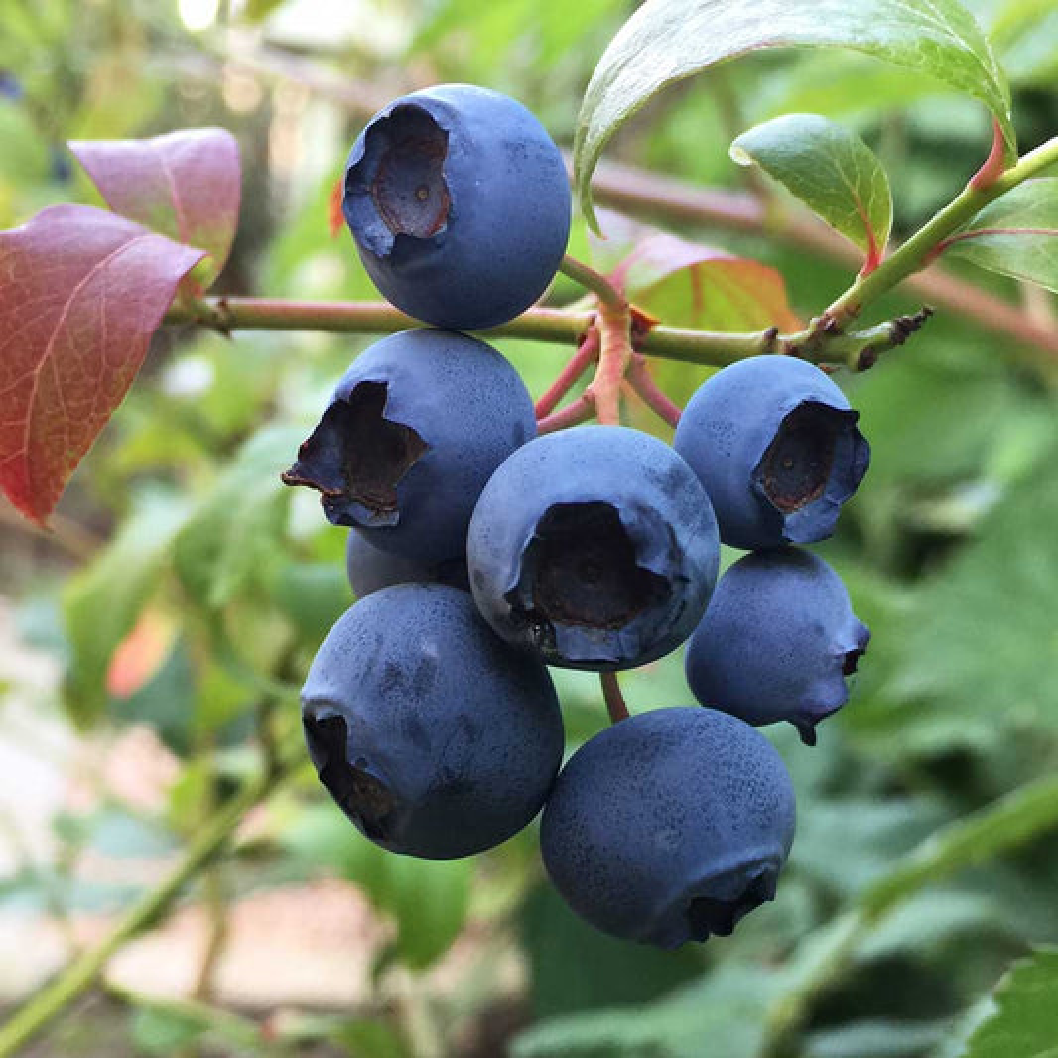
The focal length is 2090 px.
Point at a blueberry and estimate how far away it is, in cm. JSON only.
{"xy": [429, 723], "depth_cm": 10.8}
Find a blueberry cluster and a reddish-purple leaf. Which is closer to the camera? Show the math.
Blueberry cluster: at (558, 562), depth ≈ 10.8 cm
Reddish-purple leaf: at (695, 280), depth ≈ 14.6 cm
Comparison: 10.8 < 14.6
Closer: blueberry cluster
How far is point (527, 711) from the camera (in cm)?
11.1
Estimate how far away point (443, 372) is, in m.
0.113
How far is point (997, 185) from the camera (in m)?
0.120
